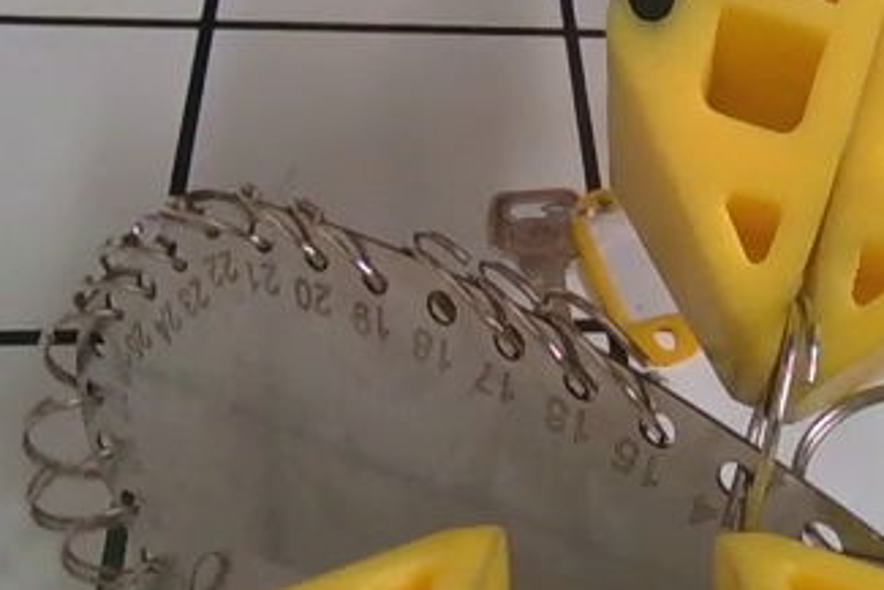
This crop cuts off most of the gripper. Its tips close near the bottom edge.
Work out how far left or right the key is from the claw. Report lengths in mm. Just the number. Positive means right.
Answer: -19
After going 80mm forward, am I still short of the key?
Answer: yes
